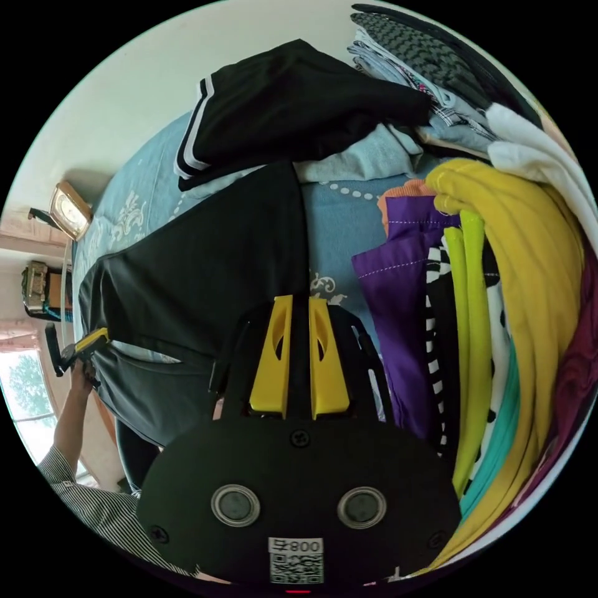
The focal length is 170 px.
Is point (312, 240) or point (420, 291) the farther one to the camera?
point (312, 240)

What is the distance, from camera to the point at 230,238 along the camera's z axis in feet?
0.672

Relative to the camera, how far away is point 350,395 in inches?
2.47

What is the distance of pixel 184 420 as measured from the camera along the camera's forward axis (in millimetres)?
220

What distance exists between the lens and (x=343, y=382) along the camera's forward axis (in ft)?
0.221

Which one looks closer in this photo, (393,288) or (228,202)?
(393,288)

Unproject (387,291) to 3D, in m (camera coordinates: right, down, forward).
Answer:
(0.069, -0.010, 0.131)

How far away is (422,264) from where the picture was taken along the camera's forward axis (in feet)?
0.376

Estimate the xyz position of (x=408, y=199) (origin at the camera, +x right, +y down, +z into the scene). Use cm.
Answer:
(8.4, -8.2, 10.8)

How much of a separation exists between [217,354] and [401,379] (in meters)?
0.209

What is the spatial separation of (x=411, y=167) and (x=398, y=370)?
22.9cm

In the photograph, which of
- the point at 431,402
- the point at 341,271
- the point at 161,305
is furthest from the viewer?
the point at 161,305

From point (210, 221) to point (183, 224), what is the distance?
0.061 meters

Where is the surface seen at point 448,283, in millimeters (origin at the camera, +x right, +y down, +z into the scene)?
(96, -14, 91)

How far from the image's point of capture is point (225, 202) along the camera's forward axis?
0.665 feet

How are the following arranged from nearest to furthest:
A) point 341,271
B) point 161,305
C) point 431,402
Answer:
point 431,402 < point 341,271 < point 161,305

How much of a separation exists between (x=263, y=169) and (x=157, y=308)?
268mm

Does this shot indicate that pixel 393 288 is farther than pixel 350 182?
No

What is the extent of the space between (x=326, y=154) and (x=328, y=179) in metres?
0.036

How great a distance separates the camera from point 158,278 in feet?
0.769

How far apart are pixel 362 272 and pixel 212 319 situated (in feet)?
0.606

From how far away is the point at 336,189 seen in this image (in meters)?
0.184

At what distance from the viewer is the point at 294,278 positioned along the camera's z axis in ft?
0.618
